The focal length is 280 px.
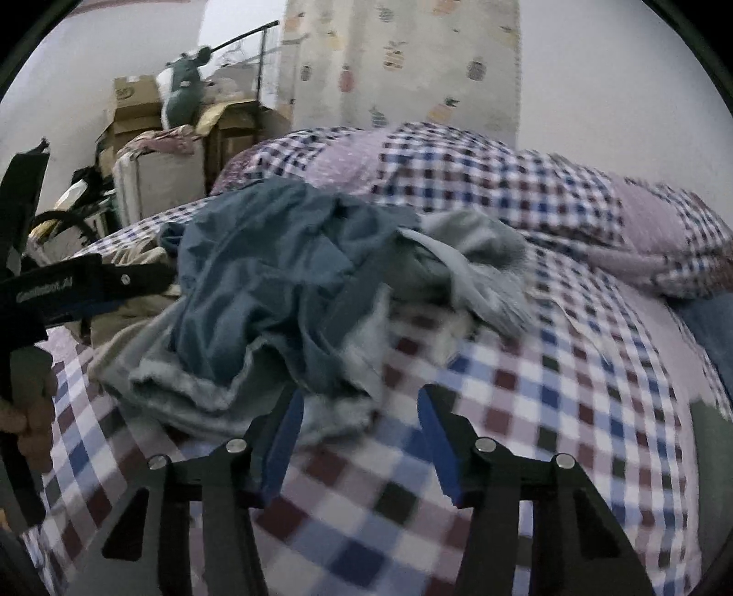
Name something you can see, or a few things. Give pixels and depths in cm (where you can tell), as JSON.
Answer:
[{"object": "teal garment", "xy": [256, 275]}, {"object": "grey garment", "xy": [183, 394], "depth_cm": 16.3}]

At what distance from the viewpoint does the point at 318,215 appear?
1.098ft

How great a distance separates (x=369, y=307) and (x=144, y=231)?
711mm

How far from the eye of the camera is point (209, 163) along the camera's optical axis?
3.668ft

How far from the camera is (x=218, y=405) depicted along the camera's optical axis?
0.557 feet

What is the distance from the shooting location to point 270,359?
7.81 inches

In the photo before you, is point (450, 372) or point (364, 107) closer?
point (450, 372)

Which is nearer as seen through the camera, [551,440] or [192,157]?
[551,440]

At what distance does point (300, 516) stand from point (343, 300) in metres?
0.15

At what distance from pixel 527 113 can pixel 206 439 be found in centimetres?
129.2

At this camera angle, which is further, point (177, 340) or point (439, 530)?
point (177, 340)

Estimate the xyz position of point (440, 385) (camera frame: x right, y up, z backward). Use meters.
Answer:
(0.067, -0.057, -0.229)

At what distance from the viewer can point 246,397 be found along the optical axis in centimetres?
18.4

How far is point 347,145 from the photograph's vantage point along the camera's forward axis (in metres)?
0.71

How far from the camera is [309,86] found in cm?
105.9

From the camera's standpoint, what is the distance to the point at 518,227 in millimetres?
566

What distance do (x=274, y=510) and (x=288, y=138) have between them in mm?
988

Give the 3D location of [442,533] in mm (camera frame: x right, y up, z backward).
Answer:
(49, -130, -129)
